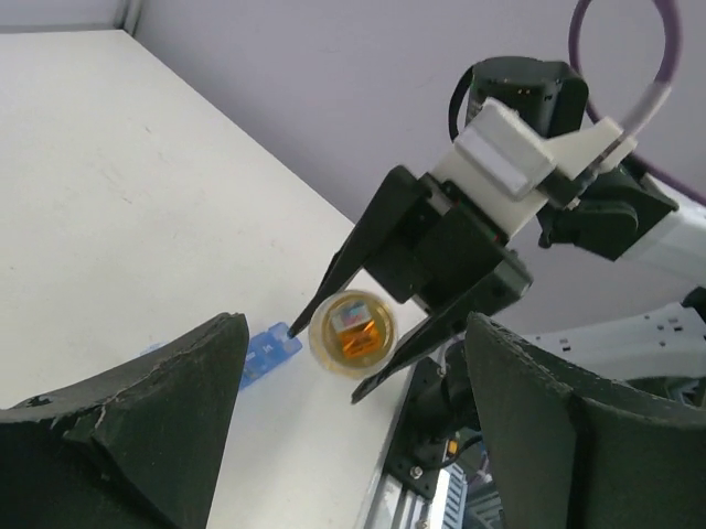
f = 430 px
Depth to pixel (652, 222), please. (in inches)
11.9 in
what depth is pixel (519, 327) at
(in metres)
0.813 m
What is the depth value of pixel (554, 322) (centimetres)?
78.5 cm
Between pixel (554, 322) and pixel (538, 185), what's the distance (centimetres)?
66.7 cm
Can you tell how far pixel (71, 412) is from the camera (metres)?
0.062 m
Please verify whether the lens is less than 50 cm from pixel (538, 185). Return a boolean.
true
